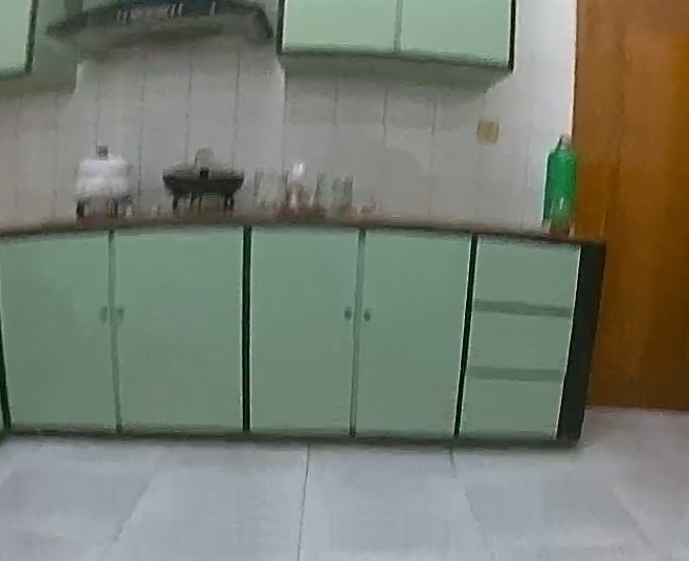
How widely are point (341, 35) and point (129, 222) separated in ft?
3.054

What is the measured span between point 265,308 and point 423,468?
0.735 m

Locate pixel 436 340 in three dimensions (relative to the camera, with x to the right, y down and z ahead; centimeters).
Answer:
(30.4, 19.6, 211.8)

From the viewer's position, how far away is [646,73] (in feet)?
8.246

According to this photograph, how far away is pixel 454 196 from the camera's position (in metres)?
2.588

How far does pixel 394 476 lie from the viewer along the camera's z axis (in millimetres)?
1948

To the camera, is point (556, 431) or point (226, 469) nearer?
point (226, 469)

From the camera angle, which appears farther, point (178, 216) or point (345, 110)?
point (345, 110)

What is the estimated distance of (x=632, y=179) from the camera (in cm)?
257.8

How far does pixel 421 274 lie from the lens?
6.832 ft

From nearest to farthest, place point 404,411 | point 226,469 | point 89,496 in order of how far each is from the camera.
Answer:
point 89,496 < point 226,469 < point 404,411

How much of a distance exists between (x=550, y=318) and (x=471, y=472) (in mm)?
587

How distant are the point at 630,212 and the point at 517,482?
4.450ft

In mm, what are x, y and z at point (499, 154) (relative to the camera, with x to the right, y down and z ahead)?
(623, -534, 2565)

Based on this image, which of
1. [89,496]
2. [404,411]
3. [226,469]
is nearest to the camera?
[89,496]

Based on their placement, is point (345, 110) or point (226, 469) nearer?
point (226, 469)

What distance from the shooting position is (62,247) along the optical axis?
205.1 centimetres

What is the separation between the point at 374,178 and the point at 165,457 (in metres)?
1.333

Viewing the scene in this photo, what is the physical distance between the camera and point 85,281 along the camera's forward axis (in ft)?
6.796

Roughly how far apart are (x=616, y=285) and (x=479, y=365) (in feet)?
3.067

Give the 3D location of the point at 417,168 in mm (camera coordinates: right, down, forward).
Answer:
(286, -459, 2570)

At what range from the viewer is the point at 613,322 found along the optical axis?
266.7cm

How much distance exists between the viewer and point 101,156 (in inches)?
90.49
